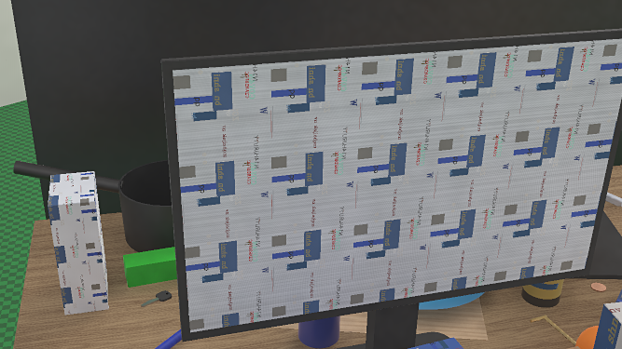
**Question:** What's the length of the vector from the monitor located at (387, 178) to the spot at (403, 273)? A rough figure will do.
**Answer:** roughly 13 cm

**Question:** I'd like to know which is nearer the camera: the spot at (403, 273) or the spot at (526, 29).
**Answer:** the spot at (403, 273)

**Question:** Given 190 cm, is the monitor located at (387, 178) nearer the camera than that? True or false?
**Answer:** true

**Question:** the spot at (532, 74) or the spot at (167, 266) nearer to camera
**Answer:** the spot at (532, 74)

**Question:** Distance from camera to the spot at (63, 269): does it exceed 50 cm? True or false?
**Answer:** true

**Question:** What distance separates the spot at (45, 249) from the camera? A rough figure will do.
**Answer:** roughly 122 cm

**Question:** Find the depth of the spot at (451, 333). A rough figure will do.
**Answer:** roughly 105 cm

